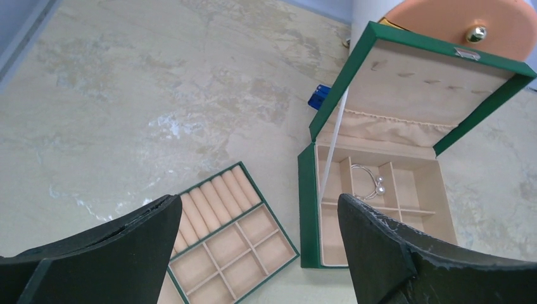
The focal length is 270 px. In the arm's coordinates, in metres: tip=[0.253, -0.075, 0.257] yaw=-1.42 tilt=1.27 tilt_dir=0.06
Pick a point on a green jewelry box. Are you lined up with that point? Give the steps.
Green jewelry box: at (233, 247)
Where the gripper would land if lowered straight down: (215, 245)
Error right in the picture ≈ 0.025 m
Error up in the picture ≈ -0.001 m
Picture right, in the arm's axes = (cos(yaw), sin(yaw)) = (cos(-1.42), sin(-1.42)) = (0.150, -0.989)
Picture up, in the arm's axes = (-sin(yaw), cos(yaw)) = (0.989, 0.150)
Move = error right × picture right + error up × picture up = 0.025 × (0.150, -0.989) + (-0.001) × (0.989, 0.150) = (0.003, -0.025) m
Target = tip + move = (0.253, -0.075) + (0.003, -0.025) = (0.256, -0.100) m
Distance to move = √(0.003² + (-0.025)²) = 0.025 m
Lined up (within 0.02 m)? 0.025 ≥ 0.02, so no
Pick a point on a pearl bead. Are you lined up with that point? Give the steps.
Pearl bead: at (381, 190)
Where the gripper would land if lowered straight down: (215, 245)
Error right in the picture ≈ 0.261 m
Error up in the picture ≈ 0.092 m
Picture right, in the arm's axes = (cos(yaw), sin(yaw)) = (cos(-1.42), sin(-1.42)) = (0.150, -0.989)
Picture up, in the arm's axes = (-sin(yaw), cos(yaw)) = (0.989, 0.150)
Move = error right × picture right + error up × picture up = 0.261 × (0.150, -0.989) + 0.092 × (0.989, 0.150) = (0.130, -0.244) m
Target = tip + move = (0.253, -0.075) + (0.130, -0.244) = (0.383, -0.319) m
Distance to move = √(0.130² + (-0.244)²) = 0.276 m
Lined up (within 0.02 m)? 0.276 ≥ 0.02, so no
